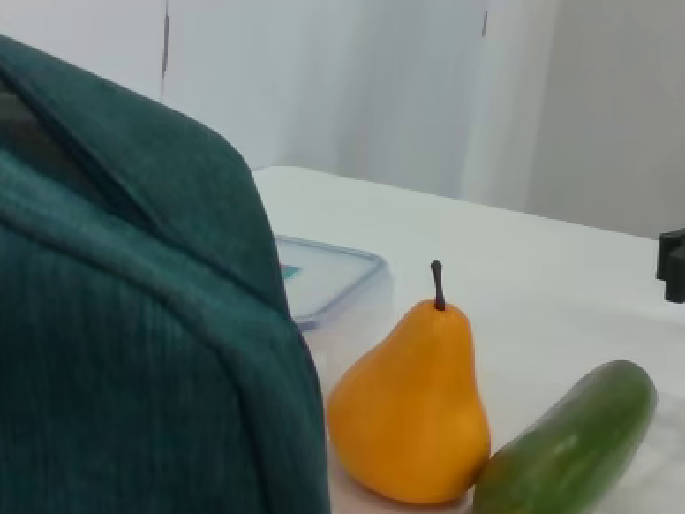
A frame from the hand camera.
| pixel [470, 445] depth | 42.0 cm. |
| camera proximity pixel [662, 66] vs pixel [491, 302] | Pixel [491, 302]. |
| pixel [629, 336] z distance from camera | 64.4 cm. |
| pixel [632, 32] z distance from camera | 152.8 cm. |
